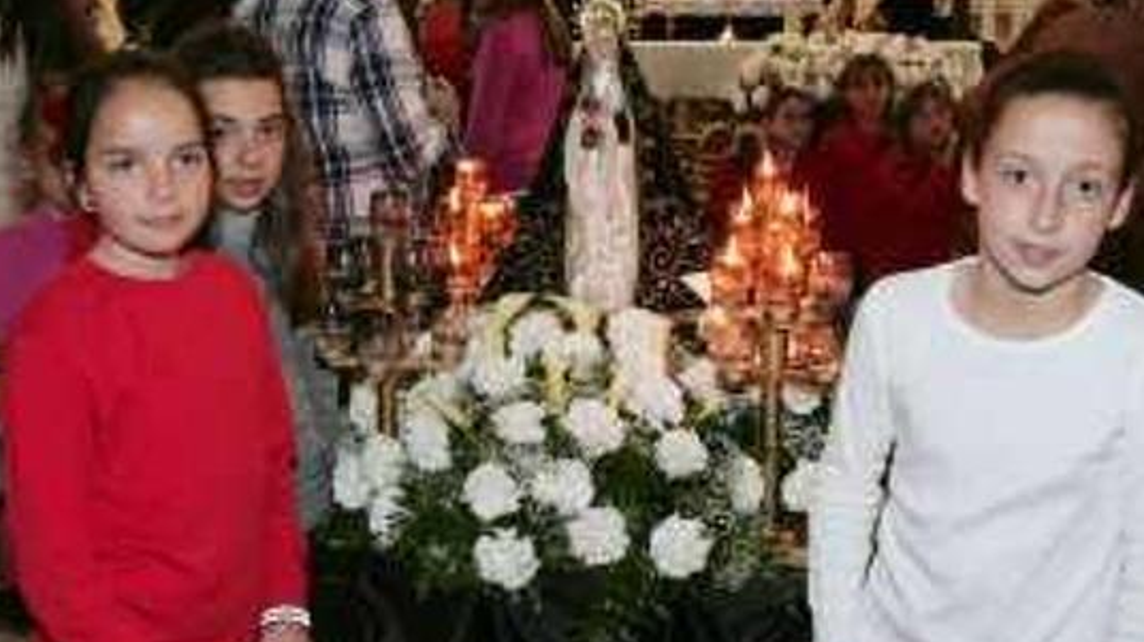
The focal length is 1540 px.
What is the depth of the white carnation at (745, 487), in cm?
245.7
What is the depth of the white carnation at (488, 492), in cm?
238.7
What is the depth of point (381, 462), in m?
2.49
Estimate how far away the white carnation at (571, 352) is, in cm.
253.5
